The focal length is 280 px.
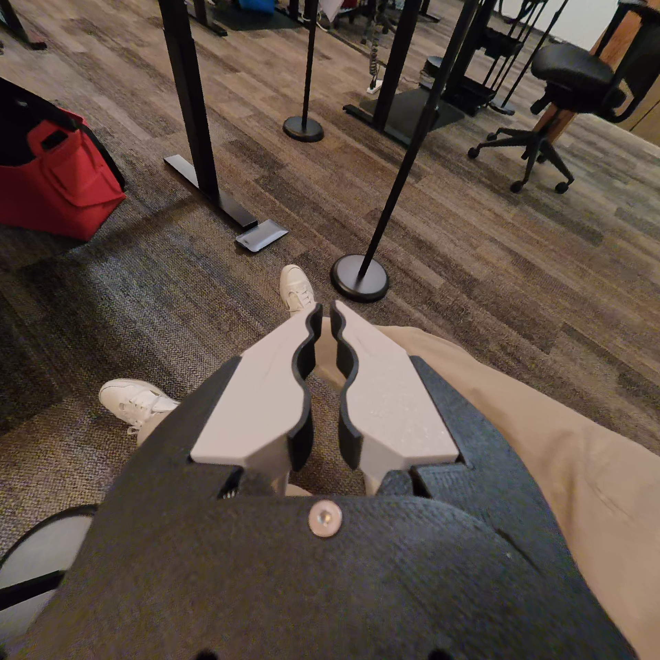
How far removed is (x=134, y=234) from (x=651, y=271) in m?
2.607

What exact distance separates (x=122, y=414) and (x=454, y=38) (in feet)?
3.536

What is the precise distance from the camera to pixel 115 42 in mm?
1803

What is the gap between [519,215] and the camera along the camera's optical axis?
1.619m

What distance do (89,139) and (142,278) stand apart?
47.9 cm

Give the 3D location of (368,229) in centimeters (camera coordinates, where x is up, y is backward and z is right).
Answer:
(47.6, -131.6, 18.2)

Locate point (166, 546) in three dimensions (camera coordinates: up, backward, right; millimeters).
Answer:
(-36, -47, -27)

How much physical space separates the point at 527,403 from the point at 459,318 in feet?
2.992

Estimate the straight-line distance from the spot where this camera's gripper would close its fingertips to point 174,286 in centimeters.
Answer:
98.7

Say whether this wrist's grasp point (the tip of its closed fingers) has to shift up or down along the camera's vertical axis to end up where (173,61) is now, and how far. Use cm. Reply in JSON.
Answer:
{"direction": "up", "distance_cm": 81.7}

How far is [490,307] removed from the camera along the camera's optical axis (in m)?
1.191

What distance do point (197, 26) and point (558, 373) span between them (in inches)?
134.63

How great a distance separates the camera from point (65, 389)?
0.740 meters

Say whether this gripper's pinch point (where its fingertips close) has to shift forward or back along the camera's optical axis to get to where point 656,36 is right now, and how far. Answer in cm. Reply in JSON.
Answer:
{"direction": "forward", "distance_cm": 102.8}

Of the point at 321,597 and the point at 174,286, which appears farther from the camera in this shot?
the point at 174,286

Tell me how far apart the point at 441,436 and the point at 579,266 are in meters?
1.932

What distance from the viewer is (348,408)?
0.251 ft

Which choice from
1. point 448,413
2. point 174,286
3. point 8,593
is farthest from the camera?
point 174,286

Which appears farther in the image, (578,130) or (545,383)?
(578,130)

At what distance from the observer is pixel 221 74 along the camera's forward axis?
1.849 meters

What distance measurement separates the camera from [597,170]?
7.105 feet

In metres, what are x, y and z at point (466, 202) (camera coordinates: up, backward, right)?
(0.729, -1.589, 0.782)

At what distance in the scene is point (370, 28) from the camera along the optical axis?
116.49 inches

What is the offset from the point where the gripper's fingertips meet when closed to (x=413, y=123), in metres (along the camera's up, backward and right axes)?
(1.468, -1.833, 0.600)

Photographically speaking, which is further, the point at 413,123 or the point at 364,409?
the point at 413,123

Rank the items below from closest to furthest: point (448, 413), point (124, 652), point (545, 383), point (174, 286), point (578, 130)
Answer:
point (124, 652), point (448, 413), point (174, 286), point (545, 383), point (578, 130)

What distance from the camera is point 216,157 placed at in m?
1.382
